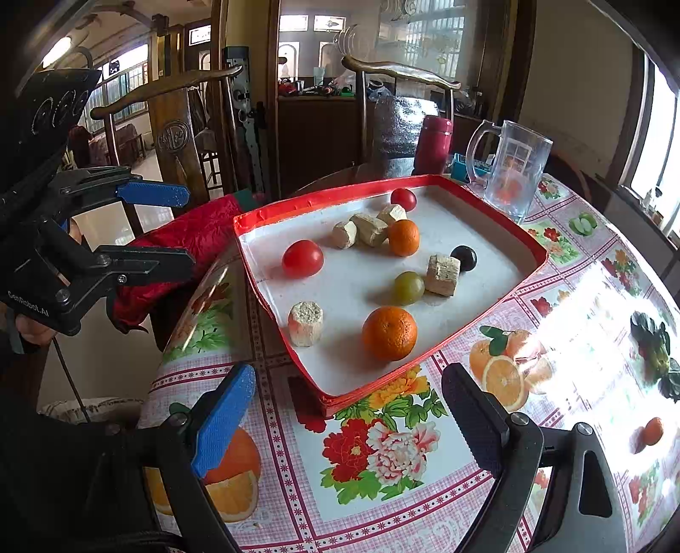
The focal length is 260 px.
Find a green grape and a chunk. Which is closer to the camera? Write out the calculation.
Green grape: at (408, 289), depth ~ 20.0 cm
Chunk: at (304, 324), depth ~ 16.1 cm
Depths: 16.1 < 20.0
Closer to the camera: chunk
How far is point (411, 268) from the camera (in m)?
0.244
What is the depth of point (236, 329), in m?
0.186
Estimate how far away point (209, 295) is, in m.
0.213
